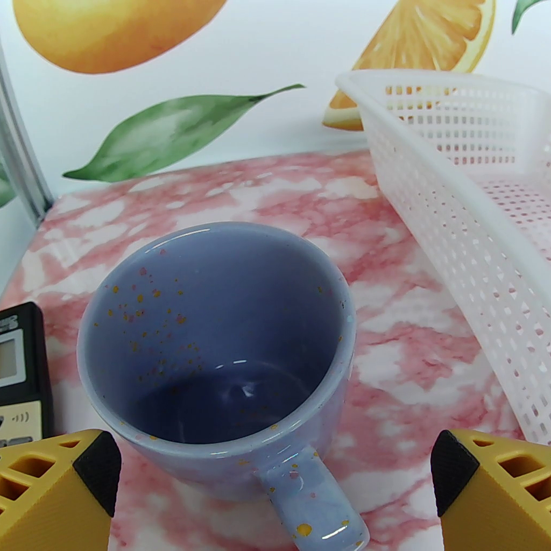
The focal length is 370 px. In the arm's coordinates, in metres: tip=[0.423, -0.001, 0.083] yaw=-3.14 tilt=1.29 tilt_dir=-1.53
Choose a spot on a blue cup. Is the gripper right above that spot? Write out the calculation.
Blue cup: at (216, 341)
Spot straight below the gripper: (254, 445)
Offset right in the image ≈ -0.024 m
Offset up in the image ≈ 0.071 m
Image right, in the arm's axes = (cos(yaw), sin(yaw)) = (cos(-3.14), sin(-3.14)) = (-1.000, -0.002)
Image up, in the arm's axes = (-sin(yaw), cos(yaw)) = (0.002, -1.000)
Move = offset right × image right + offset up × image up = -0.024 × (-1.000, -0.002) + 0.071 × (0.002, -1.000) = (0.024, -0.071) m
Goal = tip + move = (0.423, -0.001) + (0.024, -0.071) = (0.447, -0.072) m
Length of the move = √(0.024² + (-0.071)²) = 0.075 m
Lined up (within 0.02 m)? 0.075 ≥ 0.02, so no
